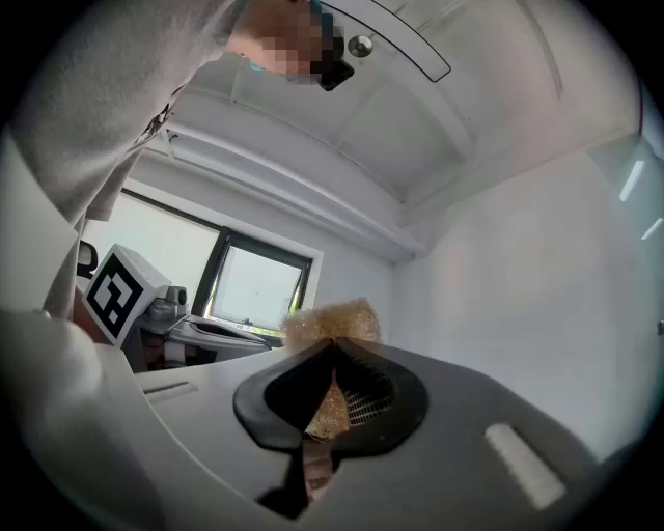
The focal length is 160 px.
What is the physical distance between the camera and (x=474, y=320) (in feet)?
2.98

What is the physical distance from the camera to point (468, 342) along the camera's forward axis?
2.929 ft

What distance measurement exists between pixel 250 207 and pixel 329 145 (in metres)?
1.15

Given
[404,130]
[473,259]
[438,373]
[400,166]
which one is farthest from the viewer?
[400,166]

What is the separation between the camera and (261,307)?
144.0 centimetres

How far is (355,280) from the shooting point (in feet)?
5.15

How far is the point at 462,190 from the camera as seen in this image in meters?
1.23

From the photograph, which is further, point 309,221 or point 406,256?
point 406,256

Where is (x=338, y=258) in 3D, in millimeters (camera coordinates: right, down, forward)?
(53, -25, 1534)

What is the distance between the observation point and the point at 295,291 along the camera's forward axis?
1.63m

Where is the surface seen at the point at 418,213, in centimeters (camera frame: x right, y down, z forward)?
(103.7, -58.7, 172.7)

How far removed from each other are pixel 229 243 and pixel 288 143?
1.14 m

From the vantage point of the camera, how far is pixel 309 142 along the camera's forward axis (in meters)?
1.44

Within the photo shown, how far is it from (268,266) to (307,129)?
5.122 feet

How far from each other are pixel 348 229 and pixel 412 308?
3.443 ft

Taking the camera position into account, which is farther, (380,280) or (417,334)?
(380,280)

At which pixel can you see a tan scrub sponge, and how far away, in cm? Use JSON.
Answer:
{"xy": [334, 320], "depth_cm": 11.7}

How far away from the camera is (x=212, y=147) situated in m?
0.88
